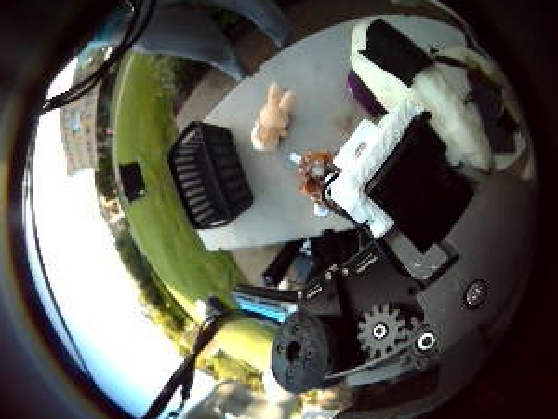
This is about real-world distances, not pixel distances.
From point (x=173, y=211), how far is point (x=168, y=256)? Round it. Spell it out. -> One hundred fifty-five centimetres
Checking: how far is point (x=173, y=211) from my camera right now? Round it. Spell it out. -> Two hundred ten centimetres
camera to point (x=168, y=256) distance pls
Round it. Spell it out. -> Two hundred seventy-seven centimetres
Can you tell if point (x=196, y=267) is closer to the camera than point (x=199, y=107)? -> No
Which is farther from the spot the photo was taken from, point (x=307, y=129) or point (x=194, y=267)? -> Point (x=194, y=267)
